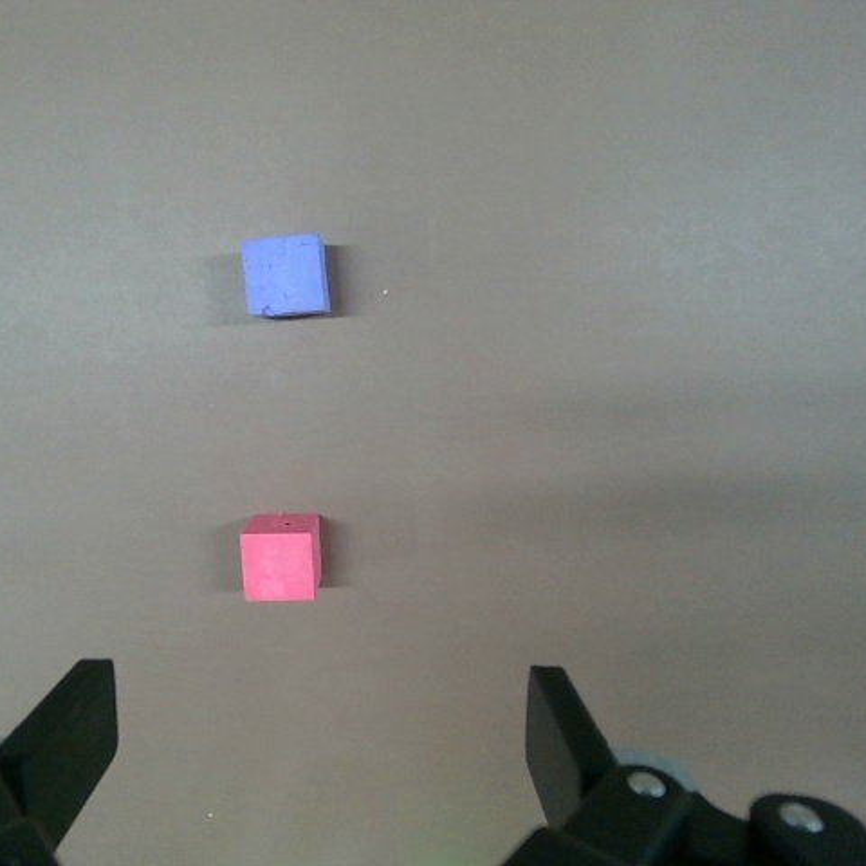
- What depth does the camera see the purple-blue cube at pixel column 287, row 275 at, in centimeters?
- 55.0 centimeters
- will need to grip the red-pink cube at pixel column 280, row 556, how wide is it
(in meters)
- 0.069 meters
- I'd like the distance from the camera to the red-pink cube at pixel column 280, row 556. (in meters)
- 0.587 meters
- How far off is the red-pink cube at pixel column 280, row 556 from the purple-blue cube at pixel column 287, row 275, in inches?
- 9.1 inches
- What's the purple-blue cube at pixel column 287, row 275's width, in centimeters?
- 6.7 centimeters
